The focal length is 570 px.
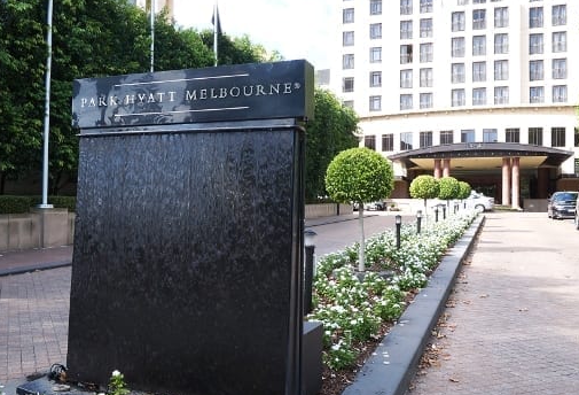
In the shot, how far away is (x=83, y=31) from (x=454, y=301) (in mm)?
13845

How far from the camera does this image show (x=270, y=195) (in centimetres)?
319

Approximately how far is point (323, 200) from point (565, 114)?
36515 millimetres

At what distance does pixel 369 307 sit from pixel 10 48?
1337 cm

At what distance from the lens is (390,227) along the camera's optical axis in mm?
25897

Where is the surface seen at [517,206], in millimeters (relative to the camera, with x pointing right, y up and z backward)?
(22439, -867, -57371)

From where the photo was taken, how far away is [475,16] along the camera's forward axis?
67713 millimetres

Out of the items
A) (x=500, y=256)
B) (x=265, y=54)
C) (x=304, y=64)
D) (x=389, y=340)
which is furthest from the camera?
(x=265, y=54)

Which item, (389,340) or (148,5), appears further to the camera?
(148,5)

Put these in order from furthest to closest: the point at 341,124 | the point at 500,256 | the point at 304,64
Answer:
the point at 341,124
the point at 500,256
the point at 304,64

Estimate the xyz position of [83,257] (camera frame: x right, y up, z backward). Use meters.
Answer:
(-1.33, -0.39, -3.61)

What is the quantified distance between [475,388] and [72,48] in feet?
52.4

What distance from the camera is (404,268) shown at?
394 inches

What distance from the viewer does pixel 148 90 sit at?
353 cm

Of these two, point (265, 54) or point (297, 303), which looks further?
point (265, 54)

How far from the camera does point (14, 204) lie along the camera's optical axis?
14831mm

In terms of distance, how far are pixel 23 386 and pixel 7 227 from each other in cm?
1227

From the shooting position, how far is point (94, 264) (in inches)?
141

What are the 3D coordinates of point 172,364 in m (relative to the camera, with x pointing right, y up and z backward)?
(-0.69, -0.99, -3.34)

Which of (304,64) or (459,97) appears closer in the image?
(304,64)

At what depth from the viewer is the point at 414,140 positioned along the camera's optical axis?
68.6m

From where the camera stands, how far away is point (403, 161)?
62.7 metres

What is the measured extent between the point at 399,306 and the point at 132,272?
13.6 ft
